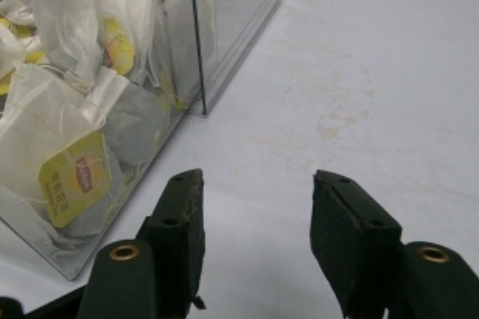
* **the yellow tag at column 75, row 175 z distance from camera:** 12 centimetres
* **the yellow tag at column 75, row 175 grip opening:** 3 centimetres
